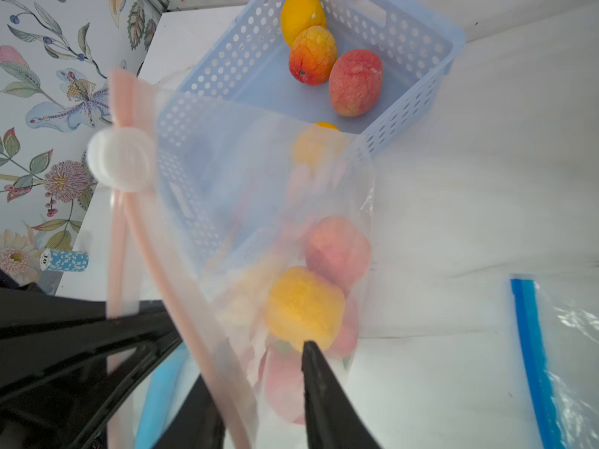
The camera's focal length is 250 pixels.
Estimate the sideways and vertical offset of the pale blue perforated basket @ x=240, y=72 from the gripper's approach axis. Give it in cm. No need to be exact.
4 to the left, 10 up
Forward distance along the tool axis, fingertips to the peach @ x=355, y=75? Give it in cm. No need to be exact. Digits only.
25
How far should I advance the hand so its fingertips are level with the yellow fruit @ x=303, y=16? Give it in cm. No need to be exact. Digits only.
34
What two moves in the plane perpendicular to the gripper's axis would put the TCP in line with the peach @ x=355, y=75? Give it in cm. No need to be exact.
10 to the right, 9 up
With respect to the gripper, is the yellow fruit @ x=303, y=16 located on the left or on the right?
right
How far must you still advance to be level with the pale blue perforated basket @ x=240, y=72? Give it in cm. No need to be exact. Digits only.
38
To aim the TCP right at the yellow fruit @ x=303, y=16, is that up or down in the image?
up
